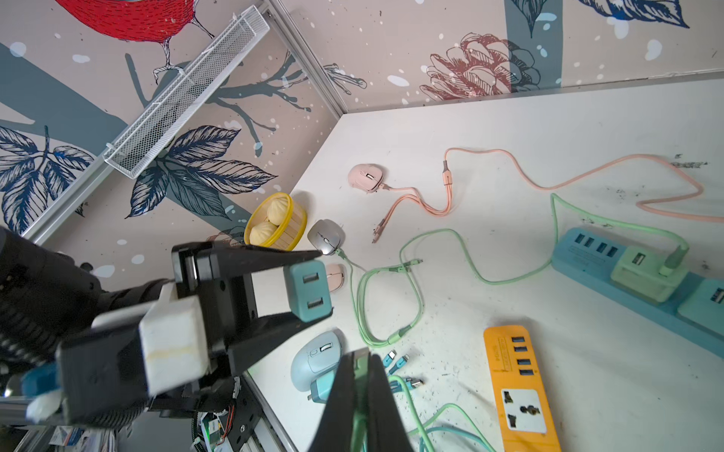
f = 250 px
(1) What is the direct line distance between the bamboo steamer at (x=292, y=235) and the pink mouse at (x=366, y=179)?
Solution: 22.6cm.
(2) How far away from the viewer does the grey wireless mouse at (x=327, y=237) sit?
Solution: 56.7cm.
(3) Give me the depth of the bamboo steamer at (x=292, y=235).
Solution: 63.1cm.
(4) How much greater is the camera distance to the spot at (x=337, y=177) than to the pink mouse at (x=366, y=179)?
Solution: 11.8cm.
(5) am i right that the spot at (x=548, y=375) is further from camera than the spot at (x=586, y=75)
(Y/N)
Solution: N.
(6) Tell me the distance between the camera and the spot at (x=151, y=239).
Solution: 62.9cm.
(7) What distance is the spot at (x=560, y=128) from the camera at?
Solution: 42.8cm.
